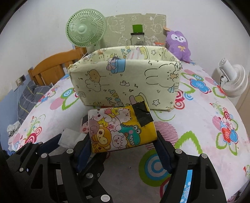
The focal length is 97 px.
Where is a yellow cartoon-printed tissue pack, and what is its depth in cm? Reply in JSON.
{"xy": [120, 129], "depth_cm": 10.0}
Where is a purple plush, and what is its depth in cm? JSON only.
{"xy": [178, 45], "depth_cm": 37.0}
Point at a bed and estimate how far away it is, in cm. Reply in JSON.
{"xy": [203, 125], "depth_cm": 13.7}
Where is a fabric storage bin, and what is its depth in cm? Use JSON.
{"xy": [125, 81], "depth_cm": 14.4}
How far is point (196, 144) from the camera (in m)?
0.12
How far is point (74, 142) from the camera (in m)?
0.12
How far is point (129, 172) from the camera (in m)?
0.11
